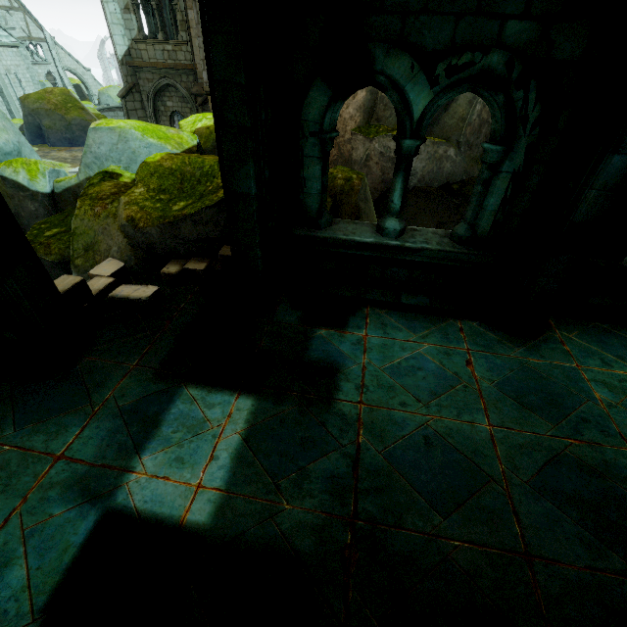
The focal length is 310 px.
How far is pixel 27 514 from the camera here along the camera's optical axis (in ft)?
8.05

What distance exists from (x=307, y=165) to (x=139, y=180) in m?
3.45

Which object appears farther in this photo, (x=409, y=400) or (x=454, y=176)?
(x=454, y=176)

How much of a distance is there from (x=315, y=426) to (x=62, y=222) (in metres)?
6.74

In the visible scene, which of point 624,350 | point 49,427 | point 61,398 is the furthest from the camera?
point 624,350

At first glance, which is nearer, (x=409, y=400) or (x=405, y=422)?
(x=405, y=422)

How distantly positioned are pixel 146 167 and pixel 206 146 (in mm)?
2600

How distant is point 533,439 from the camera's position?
3.11m

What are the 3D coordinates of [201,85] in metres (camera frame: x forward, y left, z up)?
(14.53, 5.20, 10.56)

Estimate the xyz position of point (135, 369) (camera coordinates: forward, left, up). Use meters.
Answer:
(3.61, 2.05, -0.65)

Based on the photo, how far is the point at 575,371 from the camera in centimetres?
383

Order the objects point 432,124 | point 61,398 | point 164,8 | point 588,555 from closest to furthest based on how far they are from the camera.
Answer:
point 588,555 → point 61,398 → point 432,124 → point 164,8

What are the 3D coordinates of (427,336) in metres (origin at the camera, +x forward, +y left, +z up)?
(4.22, -1.54, -0.31)

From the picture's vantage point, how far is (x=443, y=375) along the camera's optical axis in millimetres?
3701

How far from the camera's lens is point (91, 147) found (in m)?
6.54

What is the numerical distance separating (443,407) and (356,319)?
5.30 ft

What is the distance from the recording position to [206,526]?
2.44m

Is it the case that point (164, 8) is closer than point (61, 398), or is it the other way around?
point (61, 398)

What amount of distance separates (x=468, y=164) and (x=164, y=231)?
29.7 feet

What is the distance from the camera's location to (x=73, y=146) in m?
23.4

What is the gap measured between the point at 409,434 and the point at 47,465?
3.31m

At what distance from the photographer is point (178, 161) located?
19.2 feet

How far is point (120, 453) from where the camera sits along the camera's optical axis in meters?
2.86
